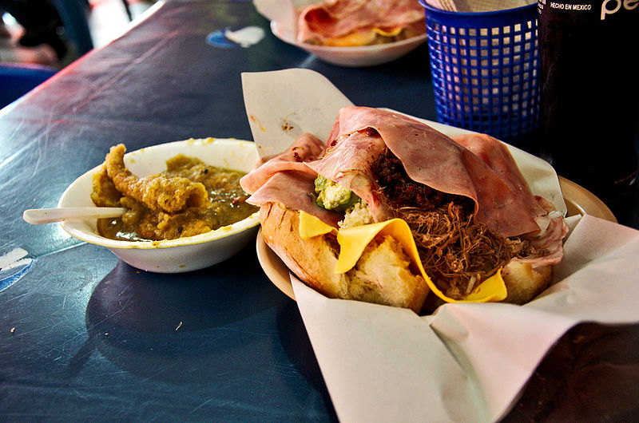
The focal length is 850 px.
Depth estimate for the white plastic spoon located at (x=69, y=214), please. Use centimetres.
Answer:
53.8 cm
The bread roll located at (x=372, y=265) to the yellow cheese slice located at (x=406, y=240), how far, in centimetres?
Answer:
2.4 cm
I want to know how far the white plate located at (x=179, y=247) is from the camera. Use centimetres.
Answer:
52.3 cm
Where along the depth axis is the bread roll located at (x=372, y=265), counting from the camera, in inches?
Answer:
18.6 in
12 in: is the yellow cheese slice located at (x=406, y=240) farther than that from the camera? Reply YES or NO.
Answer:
YES
